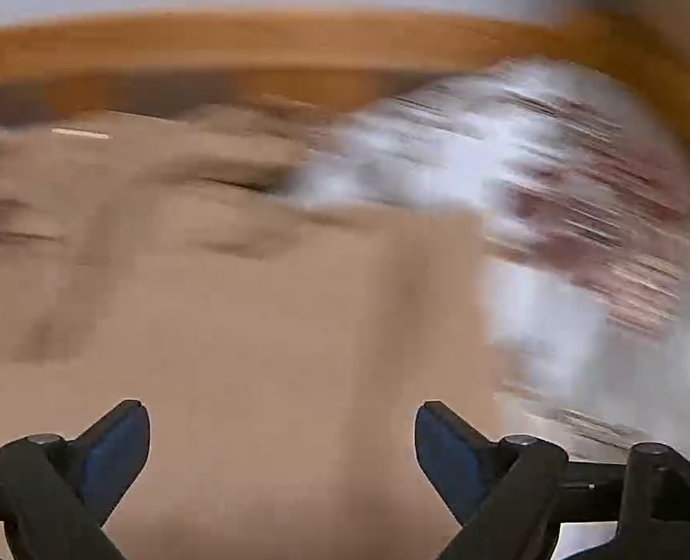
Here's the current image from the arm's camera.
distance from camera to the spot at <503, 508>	75 millimetres
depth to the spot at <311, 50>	530 millimetres
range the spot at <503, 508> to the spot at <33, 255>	412 millimetres
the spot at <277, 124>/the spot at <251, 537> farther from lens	the spot at <277, 124>
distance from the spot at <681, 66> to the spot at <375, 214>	308 millimetres
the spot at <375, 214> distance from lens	403 millimetres
